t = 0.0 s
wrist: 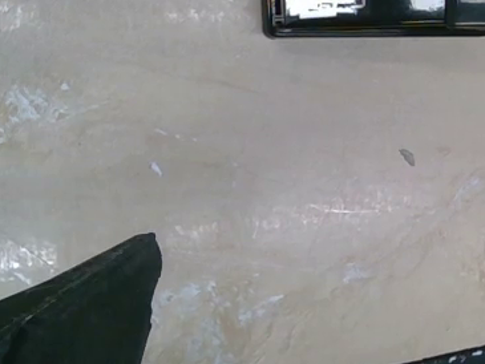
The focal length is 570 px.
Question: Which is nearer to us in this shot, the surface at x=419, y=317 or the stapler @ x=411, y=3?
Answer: Of the surface at x=419, y=317 and the stapler @ x=411, y=3, the camera is closer to the stapler @ x=411, y=3.

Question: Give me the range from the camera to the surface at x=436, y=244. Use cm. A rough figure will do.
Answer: The distance between the lens and the surface at x=436, y=244 is 36 cm.

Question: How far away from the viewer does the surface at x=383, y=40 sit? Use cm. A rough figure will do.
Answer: By my estimate, the surface at x=383, y=40 is 32 cm from the camera.

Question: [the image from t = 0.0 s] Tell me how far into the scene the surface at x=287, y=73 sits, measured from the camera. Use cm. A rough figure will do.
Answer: Measured from the camera, the surface at x=287, y=73 is 31 cm away.

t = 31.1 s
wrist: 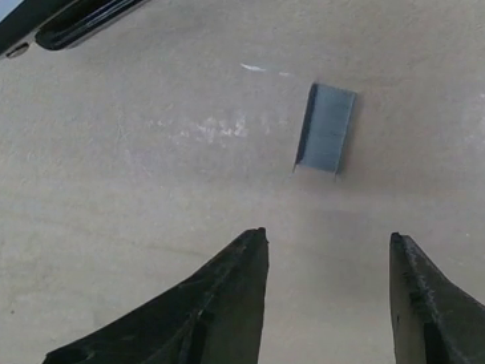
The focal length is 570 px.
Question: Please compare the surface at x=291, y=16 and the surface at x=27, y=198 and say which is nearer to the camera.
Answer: In the comparison between the surface at x=291, y=16 and the surface at x=27, y=198, the closer to the camera is the surface at x=291, y=16.

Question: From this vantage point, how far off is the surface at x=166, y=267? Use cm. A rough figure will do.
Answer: From the viewpoint of this photo, the surface at x=166, y=267 is 20 cm away.

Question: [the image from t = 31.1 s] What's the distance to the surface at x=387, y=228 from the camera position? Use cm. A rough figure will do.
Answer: The distance between the lens and the surface at x=387, y=228 is 17 cm.

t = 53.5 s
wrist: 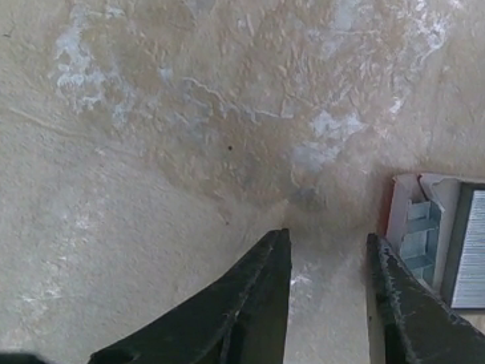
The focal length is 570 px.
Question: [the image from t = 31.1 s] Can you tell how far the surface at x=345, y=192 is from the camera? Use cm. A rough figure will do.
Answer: Seen from the camera, the surface at x=345, y=192 lies at a depth of 17 cm.

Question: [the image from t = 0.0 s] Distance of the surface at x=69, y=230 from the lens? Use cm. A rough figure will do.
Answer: The z-distance from the camera to the surface at x=69, y=230 is 31 cm.

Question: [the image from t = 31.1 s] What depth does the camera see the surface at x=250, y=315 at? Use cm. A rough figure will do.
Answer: The camera is separated from the surface at x=250, y=315 by 12 cm.

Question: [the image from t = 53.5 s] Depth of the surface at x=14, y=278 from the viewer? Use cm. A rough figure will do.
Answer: The distance from the camera to the surface at x=14, y=278 is 16 cm.

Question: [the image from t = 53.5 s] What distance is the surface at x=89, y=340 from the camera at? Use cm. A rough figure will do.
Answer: The surface at x=89, y=340 is at a depth of 16 cm.

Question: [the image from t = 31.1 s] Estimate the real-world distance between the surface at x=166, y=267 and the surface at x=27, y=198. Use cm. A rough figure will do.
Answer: The distance separating the surface at x=166, y=267 and the surface at x=27, y=198 is roughly 5 cm.

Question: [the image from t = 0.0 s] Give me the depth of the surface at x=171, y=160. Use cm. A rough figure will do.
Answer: The z-distance from the camera to the surface at x=171, y=160 is 31 cm.

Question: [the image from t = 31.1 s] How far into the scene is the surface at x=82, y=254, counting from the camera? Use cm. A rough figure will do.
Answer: The surface at x=82, y=254 is at a depth of 21 cm.

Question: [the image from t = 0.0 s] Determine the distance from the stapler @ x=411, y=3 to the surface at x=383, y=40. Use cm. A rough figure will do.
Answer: The 3D distance between the stapler @ x=411, y=3 and the surface at x=383, y=40 comes to 5 cm.

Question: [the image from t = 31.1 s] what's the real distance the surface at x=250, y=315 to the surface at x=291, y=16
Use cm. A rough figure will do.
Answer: The straight-line distance between the surface at x=250, y=315 and the surface at x=291, y=16 is 8 cm.

